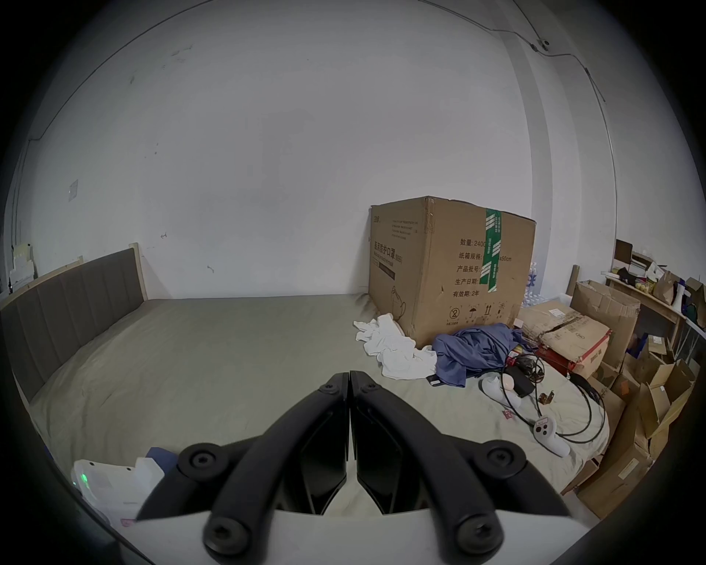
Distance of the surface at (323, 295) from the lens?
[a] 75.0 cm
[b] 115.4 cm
[b] 115.4 cm
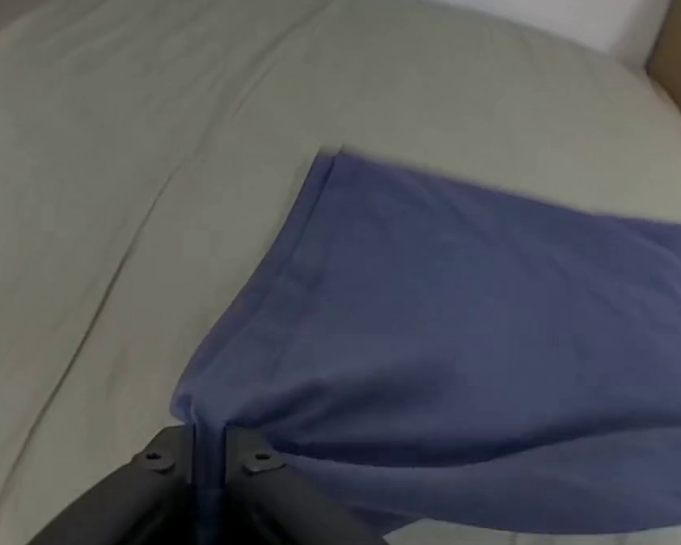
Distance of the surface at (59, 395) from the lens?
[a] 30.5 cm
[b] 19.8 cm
[b] 19.8 cm
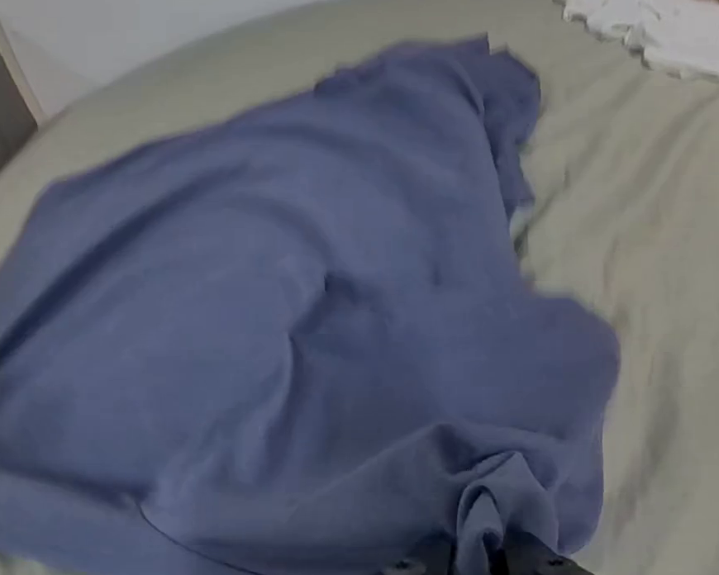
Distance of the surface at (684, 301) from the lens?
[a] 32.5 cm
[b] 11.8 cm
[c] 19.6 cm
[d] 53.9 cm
[c] 19.6 cm
